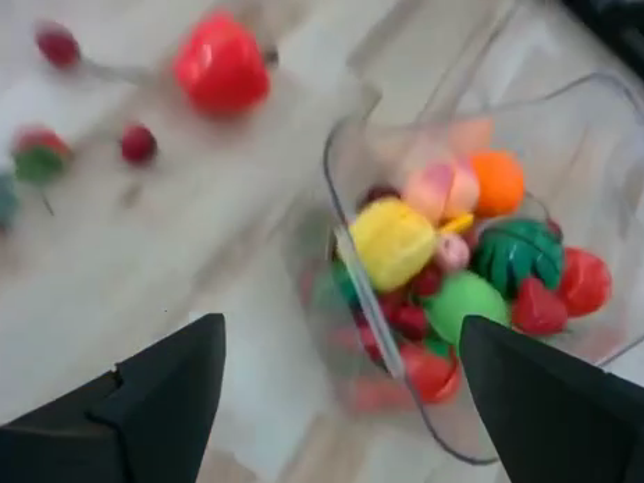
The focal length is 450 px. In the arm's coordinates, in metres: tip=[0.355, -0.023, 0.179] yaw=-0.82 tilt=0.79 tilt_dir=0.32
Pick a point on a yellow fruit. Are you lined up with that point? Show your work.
Yellow fruit: at (394, 241)
Going straight down, the gripper lands at: (205, 384)
Offset right in the image ≈ 0.085 m
Offset up in the image ≈ 0.075 m
Image right, in the arm's axes = (cos(yaw), sin(yaw)) = (cos(-0.82), sin(-0.82)) = (0.682, -0.731)
Image up, in the arm's axes = (-sin(yaw), cos(yaw)) = (0.731, 0.682)
Move = offset right · image right + offset up · image up = 0.085 · (0.682, -0.731) + 0.075 · (0.731, 0.682) = (0.113, -0.011) m
Goal = tip + move = (0.355, -0.023) + (0.113, -0.011) = (0.468, -0.034) m
Distance to move = √(0.113² + (-0.011)²) = 0.114 m
Lined up (within 0.02 m)? 0.114 ≥ 0.02, so no
